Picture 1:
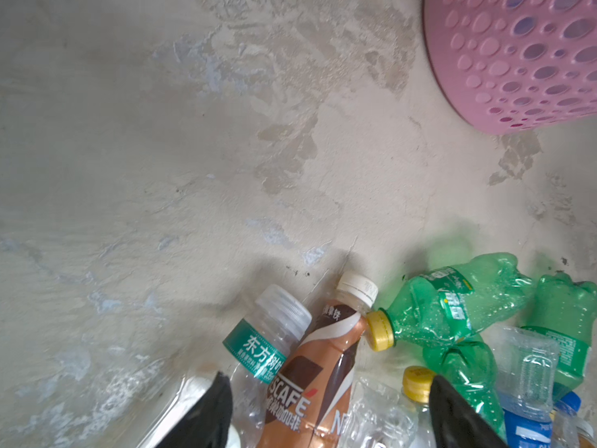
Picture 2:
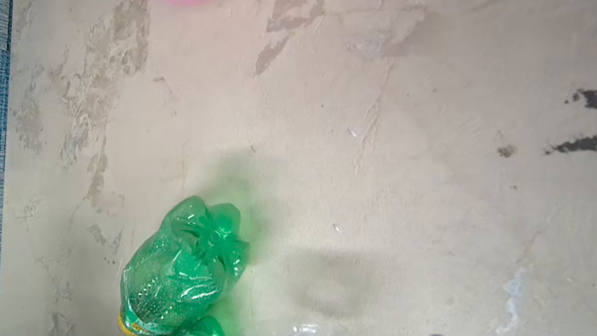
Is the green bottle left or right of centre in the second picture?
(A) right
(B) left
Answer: B
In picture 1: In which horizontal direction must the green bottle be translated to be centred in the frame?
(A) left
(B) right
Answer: A
